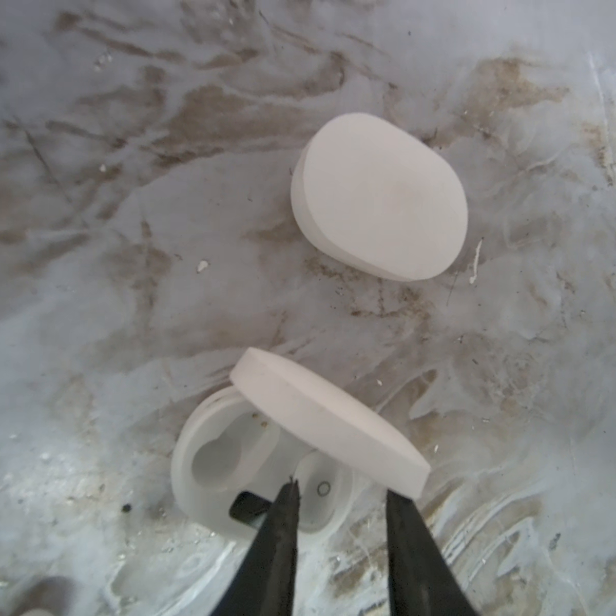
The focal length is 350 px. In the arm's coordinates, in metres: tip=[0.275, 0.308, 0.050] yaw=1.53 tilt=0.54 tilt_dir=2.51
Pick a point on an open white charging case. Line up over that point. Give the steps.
Open white charging case: pixel (200, 496)
Going straight down, the gripper lands at: (322, 473)
Gap right in the picture ≈ -0.035 m
Gap up in the picture ≈ 0.000 m
Picture right, in the arm's axes = (cos(yaw), sin(yaw)) = (cos(1.53), sin(1.53)) = (0.041, 0.999)
Picture up, in the arm's axes = (-sin(yaw), cos(yaw)) = (-0.999, 0.041)
Move = gap right * picture right + gap up * picture up = -0.035 * (0.041, 0.999) + 0.000 * (-0.999, 0.041) = (-0.001, -0.035) m
Goal = tip + move = (0.275, 0.308) + (-0.001, -0.035) = (0.274, 0.273) m
Length of the move = sqrt((-0.001)^2 + (-0.035)^2) = 0.035 m
Already lined up (within 0.02 m)? 0.035 >= 0.02, so no
